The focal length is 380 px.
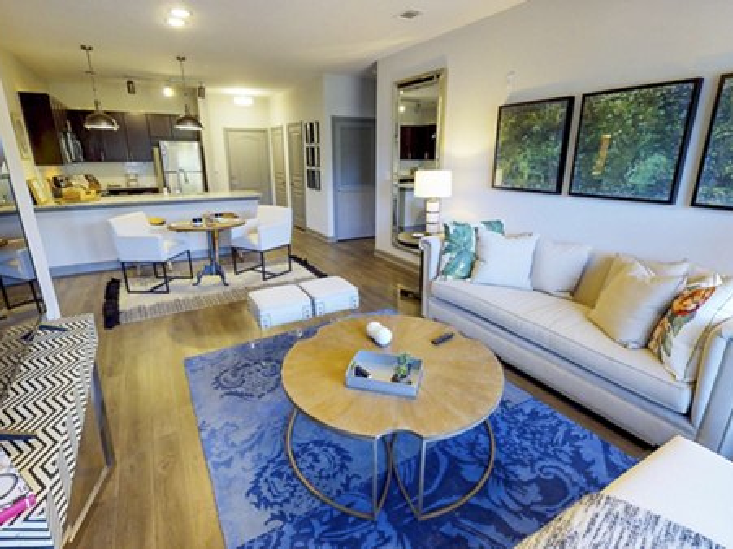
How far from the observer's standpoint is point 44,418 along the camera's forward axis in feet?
4.18

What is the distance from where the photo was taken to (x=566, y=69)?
2.89 meters

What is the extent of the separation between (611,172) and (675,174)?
392 mm

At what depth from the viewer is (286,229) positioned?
4757mm

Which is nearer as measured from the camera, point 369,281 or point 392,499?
point 392,499

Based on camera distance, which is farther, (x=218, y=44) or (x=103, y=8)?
(x=218, y=44)

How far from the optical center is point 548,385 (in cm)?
240

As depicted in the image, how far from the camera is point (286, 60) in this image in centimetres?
500

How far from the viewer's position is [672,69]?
232 centimetres

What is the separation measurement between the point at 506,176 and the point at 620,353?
1.97 m

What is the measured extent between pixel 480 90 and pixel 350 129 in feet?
9.55

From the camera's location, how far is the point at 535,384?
8.23ft

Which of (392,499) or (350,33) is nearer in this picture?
(392,499)

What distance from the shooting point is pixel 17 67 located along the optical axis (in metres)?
4.80

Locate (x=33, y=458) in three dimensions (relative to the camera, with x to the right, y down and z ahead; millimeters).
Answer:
(-955, 529, 1113)

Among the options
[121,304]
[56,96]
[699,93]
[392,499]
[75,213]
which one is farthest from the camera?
[56,96]

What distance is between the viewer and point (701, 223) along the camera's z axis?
90.5 inches

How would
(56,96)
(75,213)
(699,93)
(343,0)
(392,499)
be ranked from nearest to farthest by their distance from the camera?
(392,499) → (699,93) → (343,0) → (75,213) → (56,96)

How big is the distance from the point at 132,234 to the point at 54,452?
350cm

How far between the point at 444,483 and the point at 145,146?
770 cm

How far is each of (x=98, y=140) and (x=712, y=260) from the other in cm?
841

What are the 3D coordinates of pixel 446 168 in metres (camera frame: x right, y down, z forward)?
(0.88, -1.17, 4.22)

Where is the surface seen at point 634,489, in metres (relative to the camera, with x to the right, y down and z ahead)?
(0.76, 0.61, 1.07)
